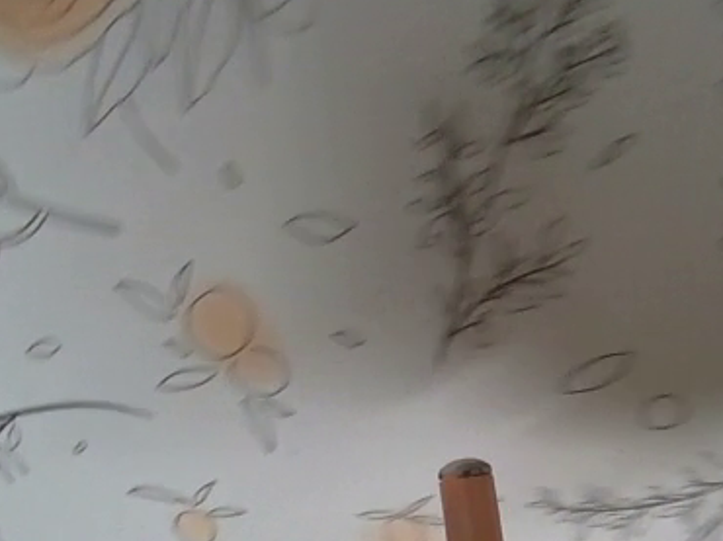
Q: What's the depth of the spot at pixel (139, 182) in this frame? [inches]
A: 4.7 in
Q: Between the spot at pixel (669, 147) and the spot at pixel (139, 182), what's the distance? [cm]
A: 7.6 cm
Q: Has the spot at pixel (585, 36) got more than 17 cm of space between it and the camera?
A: No
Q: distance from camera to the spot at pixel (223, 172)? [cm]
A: 11.5 cm
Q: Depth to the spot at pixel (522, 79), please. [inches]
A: 3.9 in
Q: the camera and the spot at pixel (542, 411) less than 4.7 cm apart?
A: No
